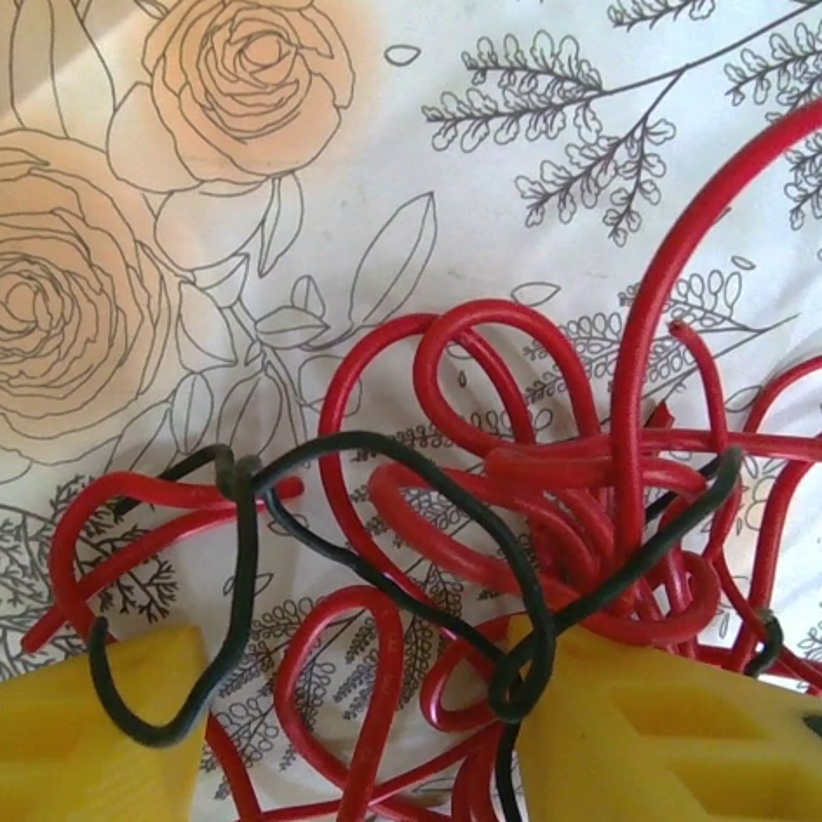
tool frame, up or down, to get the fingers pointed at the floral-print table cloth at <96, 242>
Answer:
up
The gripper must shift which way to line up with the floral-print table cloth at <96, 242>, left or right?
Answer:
left
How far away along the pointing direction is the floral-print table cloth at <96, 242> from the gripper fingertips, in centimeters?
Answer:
around 1.9 centimetres
